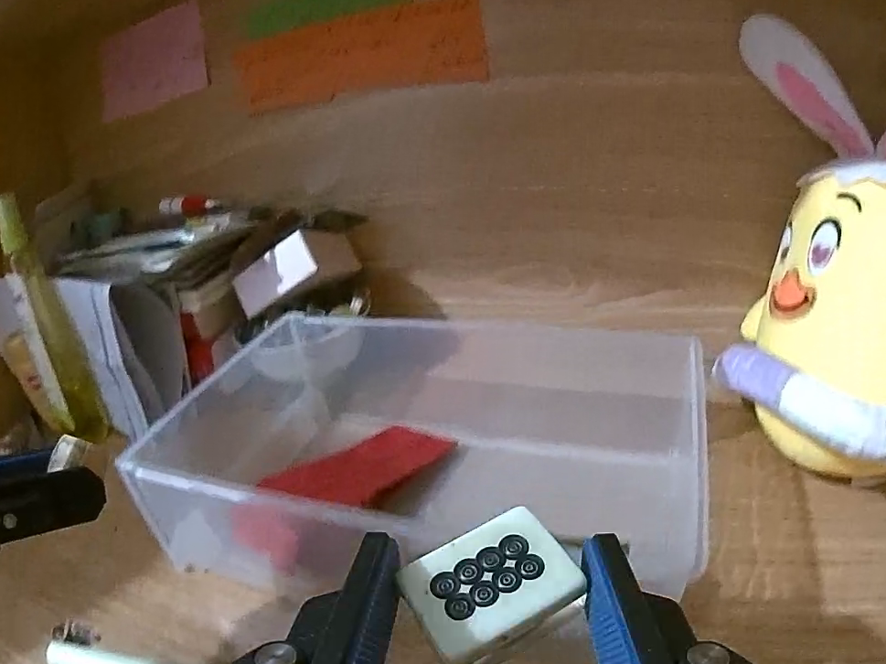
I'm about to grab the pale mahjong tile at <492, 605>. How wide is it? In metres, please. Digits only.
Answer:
0.034
